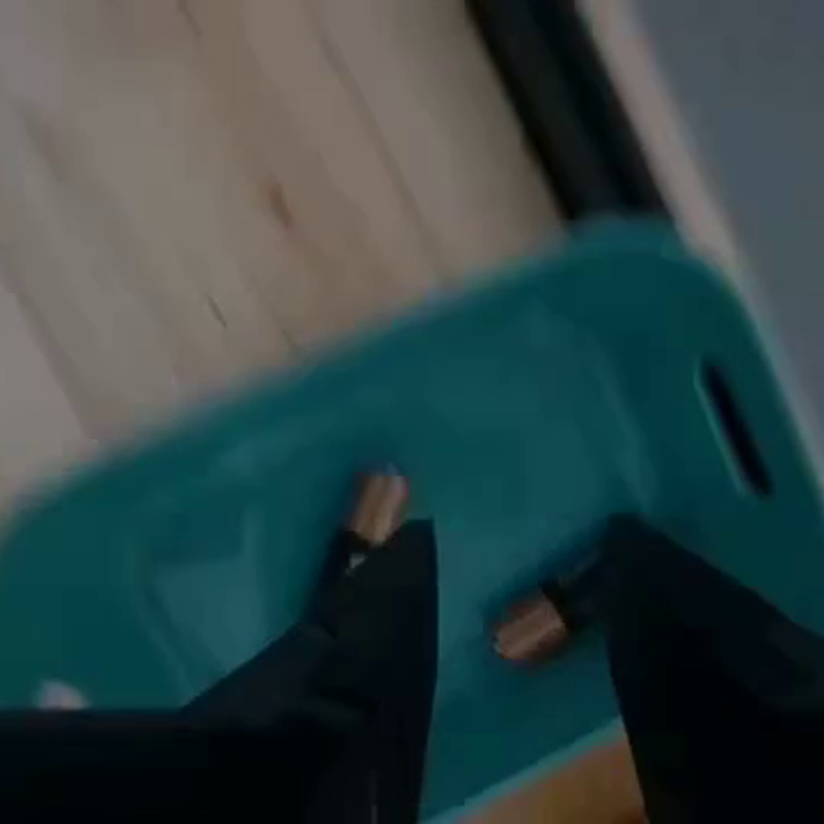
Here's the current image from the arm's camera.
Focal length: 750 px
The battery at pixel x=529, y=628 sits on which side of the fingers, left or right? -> right
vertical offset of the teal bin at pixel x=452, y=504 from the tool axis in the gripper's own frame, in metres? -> 0.04 down
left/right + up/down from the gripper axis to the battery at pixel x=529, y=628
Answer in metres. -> 0.01 right, then 0.07 down
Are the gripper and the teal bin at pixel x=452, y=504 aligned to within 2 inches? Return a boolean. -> True
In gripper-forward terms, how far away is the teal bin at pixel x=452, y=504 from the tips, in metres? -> 0.08
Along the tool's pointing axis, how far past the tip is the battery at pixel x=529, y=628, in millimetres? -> 68
